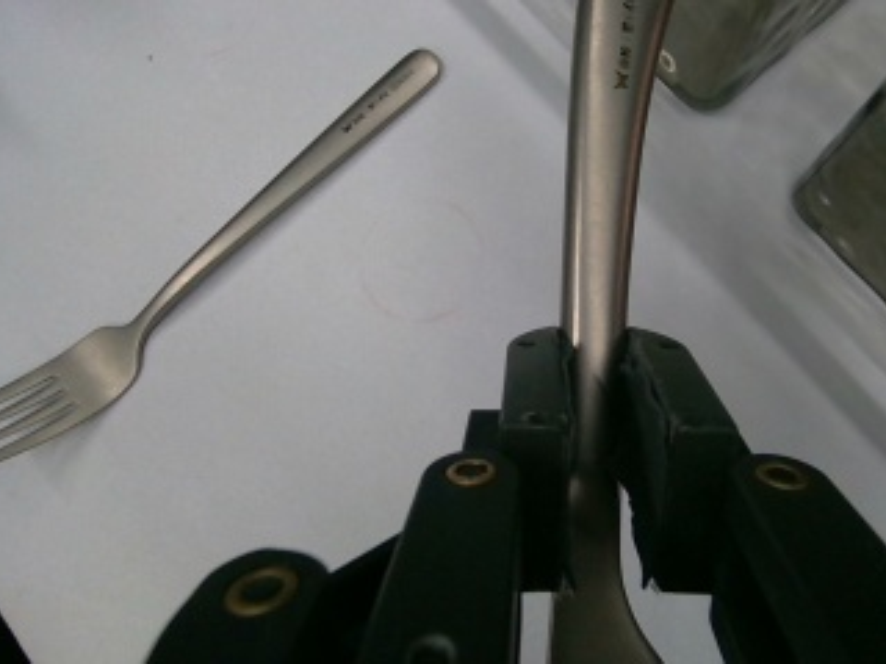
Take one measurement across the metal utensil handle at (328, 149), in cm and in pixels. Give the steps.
Physical size ≈ 12.9 cm
Endpoints: (133, 324), (435, 55)
Size in the image = sqrt((435 - 133)^2 + (324 - 55)^2) = 404 px
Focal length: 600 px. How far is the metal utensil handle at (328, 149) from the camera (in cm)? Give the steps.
Distance from the camera = focal length * physical size / size in the image = 600 * 12.9 / 404 = 19.2 cm
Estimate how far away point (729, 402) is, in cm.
17.1
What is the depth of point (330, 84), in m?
0.197
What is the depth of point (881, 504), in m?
0.163
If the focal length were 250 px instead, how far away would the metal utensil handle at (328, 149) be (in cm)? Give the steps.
Distance from the camera = focal length * physical size / size in the image = 250 * 12.9 / 404 = 8.0 cm
